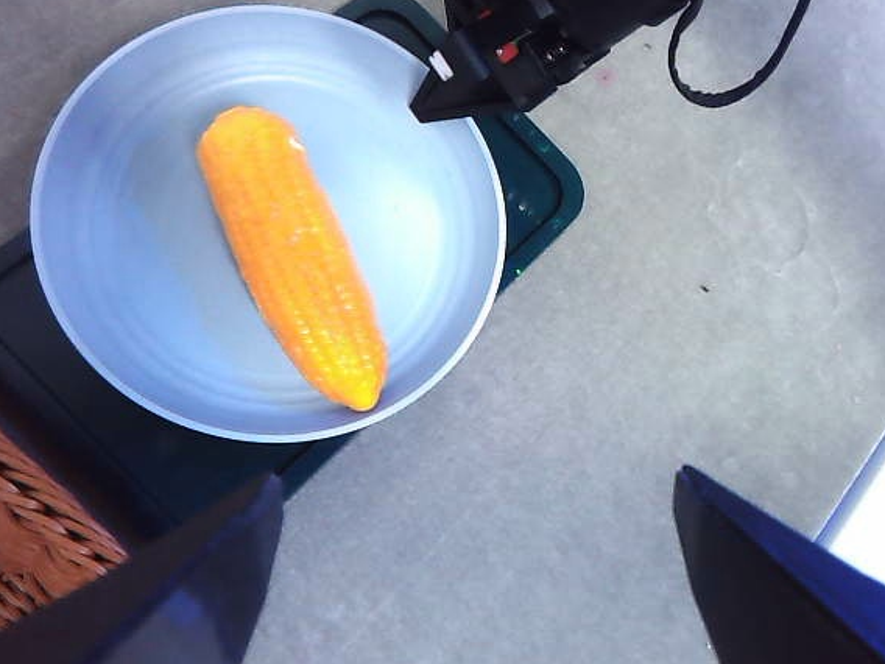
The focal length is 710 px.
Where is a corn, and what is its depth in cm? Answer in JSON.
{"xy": [284, 231], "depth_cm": 29.2}
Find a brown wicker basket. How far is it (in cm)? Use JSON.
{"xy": [38, 544], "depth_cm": 24.8}
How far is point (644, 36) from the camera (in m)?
0.423
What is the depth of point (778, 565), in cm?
8.6
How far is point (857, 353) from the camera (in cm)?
40.4
